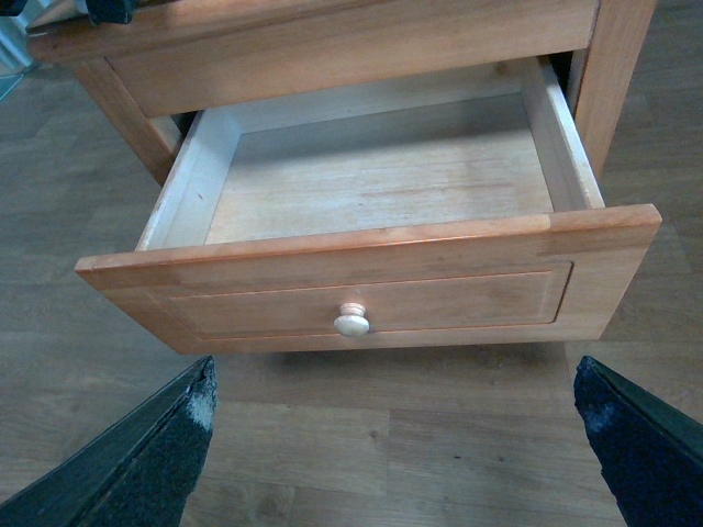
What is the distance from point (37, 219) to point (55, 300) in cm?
30.3

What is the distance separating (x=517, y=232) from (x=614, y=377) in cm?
16.0

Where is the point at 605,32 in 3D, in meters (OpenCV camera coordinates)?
(0.181, -0.169, 0.309)

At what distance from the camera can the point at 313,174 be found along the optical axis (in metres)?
0.473

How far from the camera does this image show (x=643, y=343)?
58.9cm

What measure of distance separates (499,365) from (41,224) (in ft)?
3.551

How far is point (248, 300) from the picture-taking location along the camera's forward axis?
1.039ft

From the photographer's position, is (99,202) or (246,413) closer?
(246,413)

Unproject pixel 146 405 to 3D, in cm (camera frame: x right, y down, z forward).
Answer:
(-3.8, 2.5, 8.0)

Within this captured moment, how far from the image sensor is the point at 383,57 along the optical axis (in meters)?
0.334

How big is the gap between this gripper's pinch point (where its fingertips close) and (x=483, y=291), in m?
0.204

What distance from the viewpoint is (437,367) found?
2.062 feet

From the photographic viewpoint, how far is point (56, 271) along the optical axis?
3.075ft

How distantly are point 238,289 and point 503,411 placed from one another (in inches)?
16.74

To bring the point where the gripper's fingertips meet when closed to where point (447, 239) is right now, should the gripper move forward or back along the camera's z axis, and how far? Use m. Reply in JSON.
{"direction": "forward", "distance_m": 0.146}

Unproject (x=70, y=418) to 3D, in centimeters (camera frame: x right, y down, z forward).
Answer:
(-46.9, 25.0, 72.0)

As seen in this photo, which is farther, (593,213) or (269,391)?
(269,391)

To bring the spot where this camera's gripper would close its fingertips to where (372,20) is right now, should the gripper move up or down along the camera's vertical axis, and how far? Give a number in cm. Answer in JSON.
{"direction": "up", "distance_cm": 20.1}

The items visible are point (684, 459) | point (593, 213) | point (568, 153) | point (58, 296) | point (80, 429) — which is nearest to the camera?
point (684, 459)

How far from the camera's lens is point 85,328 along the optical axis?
826mm

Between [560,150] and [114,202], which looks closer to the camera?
[560,150]

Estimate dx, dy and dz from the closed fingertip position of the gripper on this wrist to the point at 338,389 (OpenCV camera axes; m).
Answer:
(-0.028, 0.154, 0.541)

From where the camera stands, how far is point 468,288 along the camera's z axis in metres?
0.287

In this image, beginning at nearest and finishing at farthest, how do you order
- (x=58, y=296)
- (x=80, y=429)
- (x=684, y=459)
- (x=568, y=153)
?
(x=684, y=459) < (x=568, y=153) < (x=80, y=429) < (x=58, y=296)

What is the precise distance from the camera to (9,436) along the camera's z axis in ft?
2.389

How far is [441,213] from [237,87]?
0.209 metres

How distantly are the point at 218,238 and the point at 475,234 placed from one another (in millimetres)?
292
